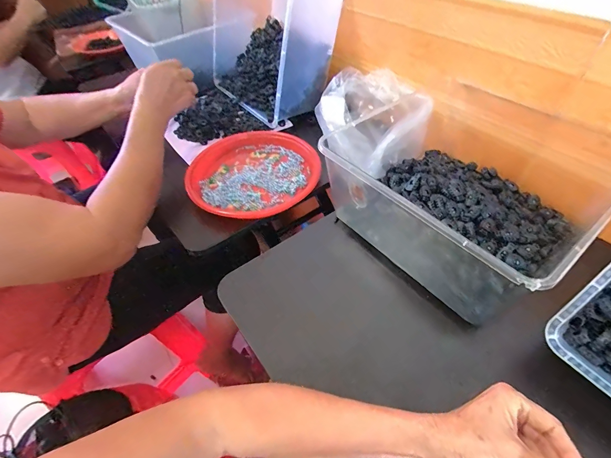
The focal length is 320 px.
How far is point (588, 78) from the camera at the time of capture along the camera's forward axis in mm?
409

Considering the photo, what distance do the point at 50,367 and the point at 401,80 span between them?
2.762 feet

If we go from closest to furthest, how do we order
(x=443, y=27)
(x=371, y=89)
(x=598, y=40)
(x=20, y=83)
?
(x=598, y=40)
(x=443, y=27)
(x=371, y=89)
(x=20, y=83)

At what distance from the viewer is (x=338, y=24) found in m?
0.659

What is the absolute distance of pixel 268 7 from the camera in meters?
0.848

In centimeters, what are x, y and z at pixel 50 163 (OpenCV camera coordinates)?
(-136.6, -35.3, 170.8)

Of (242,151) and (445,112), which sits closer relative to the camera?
(445,112)

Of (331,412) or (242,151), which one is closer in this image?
(331,412)

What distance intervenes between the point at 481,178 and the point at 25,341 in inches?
31.80

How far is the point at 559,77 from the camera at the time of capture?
434mm

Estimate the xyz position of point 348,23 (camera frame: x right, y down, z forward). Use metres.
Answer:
(0.090, -0.429, 0.668)

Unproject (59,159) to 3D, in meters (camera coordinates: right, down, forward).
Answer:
(-1.290, -0.362, 1.671)

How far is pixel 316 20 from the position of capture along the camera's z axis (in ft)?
2.017

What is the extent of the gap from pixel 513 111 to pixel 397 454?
51.1 cm

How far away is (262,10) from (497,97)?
0.647m

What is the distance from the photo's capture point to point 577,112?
43.6 cm

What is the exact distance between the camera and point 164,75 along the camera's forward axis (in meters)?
0.580

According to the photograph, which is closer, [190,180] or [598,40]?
[598,40]

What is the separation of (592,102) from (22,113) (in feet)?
3.501

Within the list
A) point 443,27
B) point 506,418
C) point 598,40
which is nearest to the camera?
point 506,418

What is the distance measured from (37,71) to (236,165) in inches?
51.66

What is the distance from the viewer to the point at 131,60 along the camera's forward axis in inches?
52.60

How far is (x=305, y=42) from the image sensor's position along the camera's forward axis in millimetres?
627
